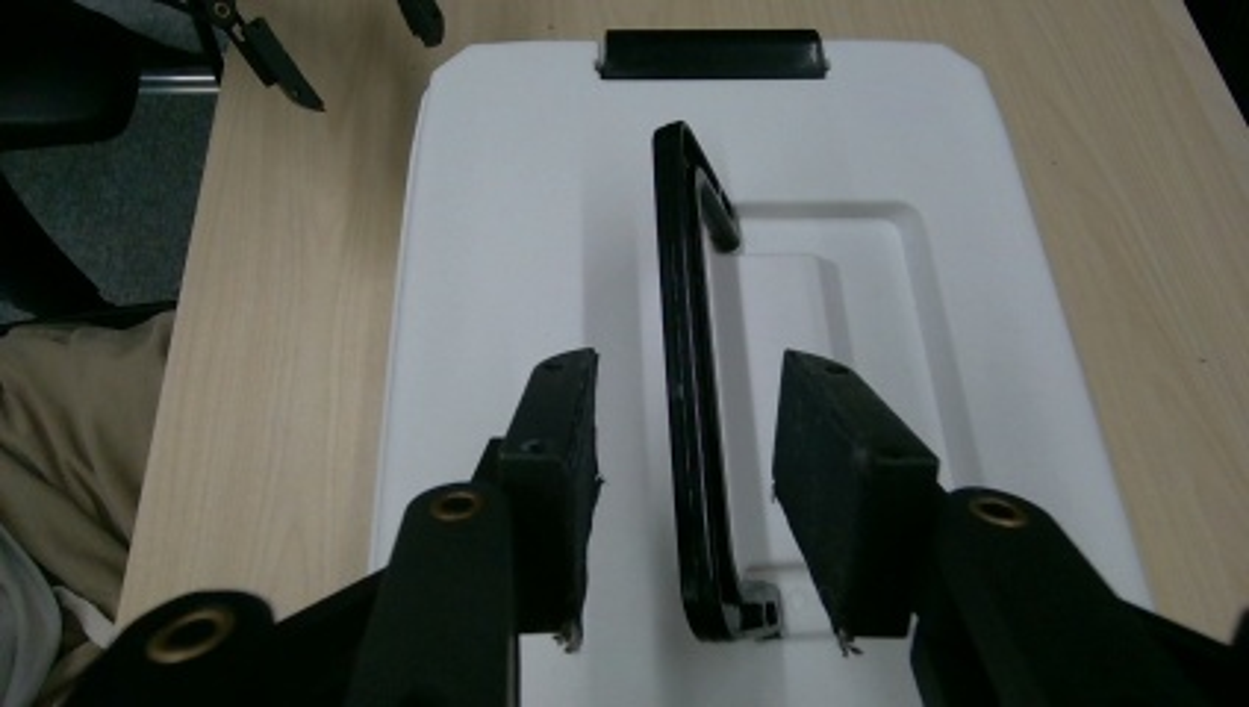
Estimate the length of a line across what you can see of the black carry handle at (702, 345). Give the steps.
True span ≈ 10.4 cm
Edges: (677, 124), (735, 636)
Apparent span = √((735 - 677)² + (636 - 124)²) = 515 px
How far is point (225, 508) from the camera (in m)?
0.283
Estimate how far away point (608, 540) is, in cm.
14.1
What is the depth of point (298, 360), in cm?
30.7
